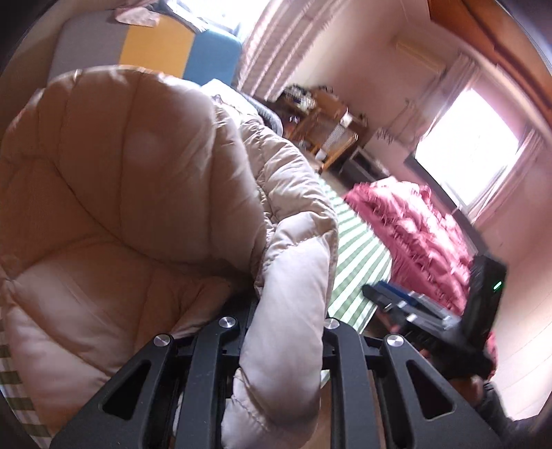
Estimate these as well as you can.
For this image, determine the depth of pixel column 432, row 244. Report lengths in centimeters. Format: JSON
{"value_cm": 100}
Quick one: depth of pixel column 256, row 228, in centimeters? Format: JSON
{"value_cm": 11}
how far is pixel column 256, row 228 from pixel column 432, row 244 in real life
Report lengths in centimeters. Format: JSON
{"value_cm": 129}
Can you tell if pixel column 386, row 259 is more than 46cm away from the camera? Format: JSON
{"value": true}
